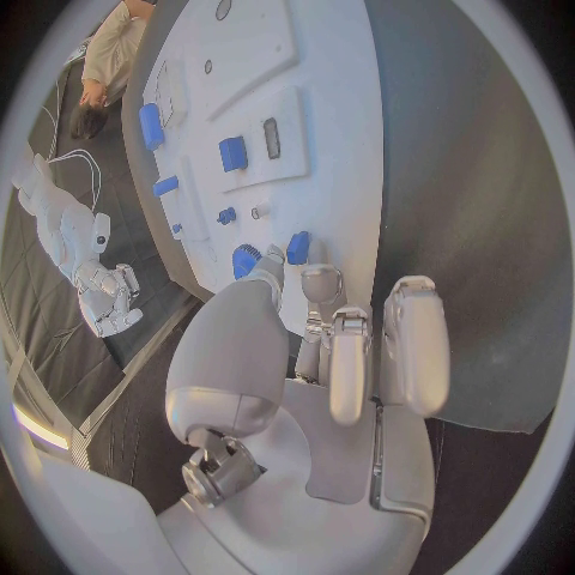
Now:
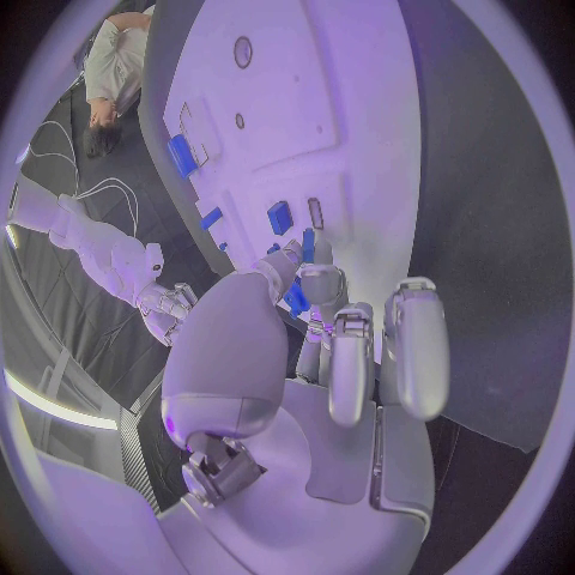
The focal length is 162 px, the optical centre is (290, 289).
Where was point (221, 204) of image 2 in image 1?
[178, 171]
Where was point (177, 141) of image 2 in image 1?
[150, 109]
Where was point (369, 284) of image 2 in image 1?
[335, 225]
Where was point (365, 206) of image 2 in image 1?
[325, 117]
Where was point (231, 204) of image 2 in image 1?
[188, 169]
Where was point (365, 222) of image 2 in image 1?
[326, 136]
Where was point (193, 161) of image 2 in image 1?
[160, 127]
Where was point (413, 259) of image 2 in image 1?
[386, 171]
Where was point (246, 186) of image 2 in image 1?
[204, 141]
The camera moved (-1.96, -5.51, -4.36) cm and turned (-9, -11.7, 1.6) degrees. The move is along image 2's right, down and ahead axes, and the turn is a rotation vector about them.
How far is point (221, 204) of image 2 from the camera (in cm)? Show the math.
Match in image 1: (178, 171)
Lens distortion: too large to triangulate
Depth by eye ≈ 23.2 cm
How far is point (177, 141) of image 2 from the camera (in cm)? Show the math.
Match in image 1: (150, 109)
Lens distortion: too large to triangulate
Depth by eye ≈ 19.0 cm
